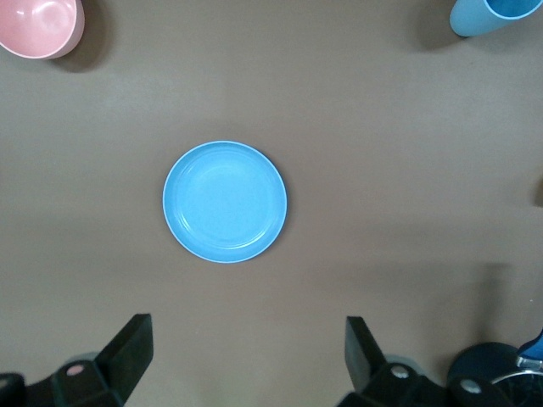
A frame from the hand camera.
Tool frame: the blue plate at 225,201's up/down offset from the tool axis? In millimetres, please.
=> up 21 mm
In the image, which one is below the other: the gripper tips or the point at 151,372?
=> the point at 151,372
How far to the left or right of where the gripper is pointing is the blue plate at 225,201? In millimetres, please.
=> left 66 mm
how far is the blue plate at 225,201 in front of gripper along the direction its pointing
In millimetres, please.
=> approximately 390 mm
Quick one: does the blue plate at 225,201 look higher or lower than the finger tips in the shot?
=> higher
